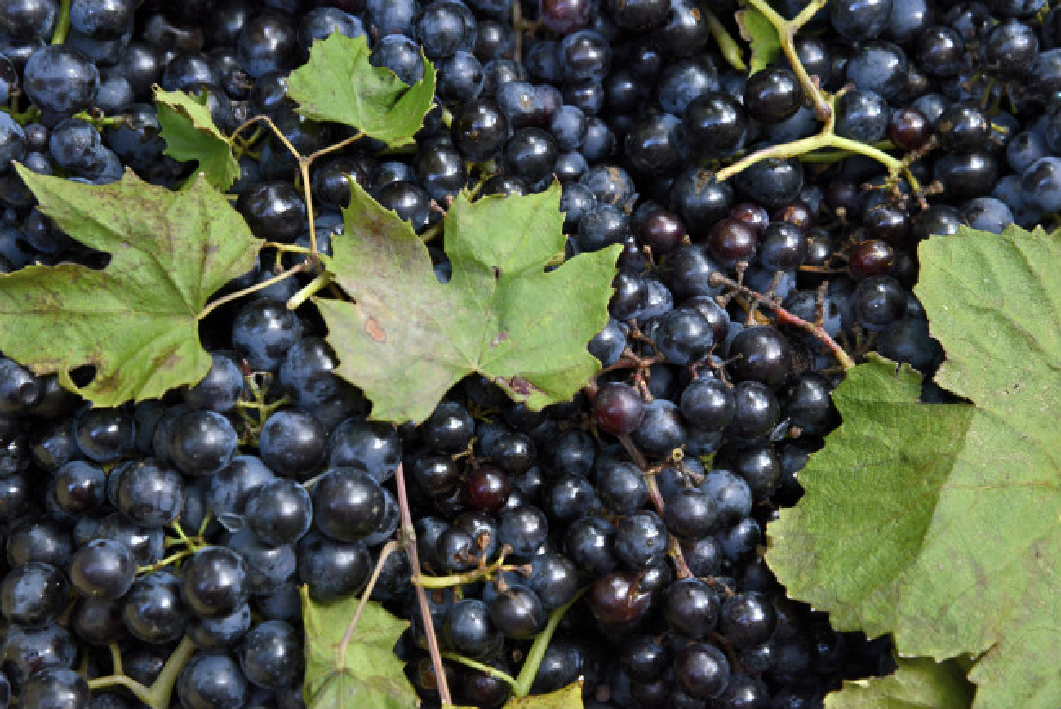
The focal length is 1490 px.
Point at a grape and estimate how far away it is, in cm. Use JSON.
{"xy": [61, 80], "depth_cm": 31.2}
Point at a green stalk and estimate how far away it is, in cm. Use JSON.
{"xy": [541, 647], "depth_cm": 31.4}
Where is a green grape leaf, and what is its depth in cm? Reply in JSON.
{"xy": [469, 307], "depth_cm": 31.2}
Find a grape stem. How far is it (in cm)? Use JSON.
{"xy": [820, 144], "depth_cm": 33.8}
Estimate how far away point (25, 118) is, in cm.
31.7
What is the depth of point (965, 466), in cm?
31.0
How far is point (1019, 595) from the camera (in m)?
0.307
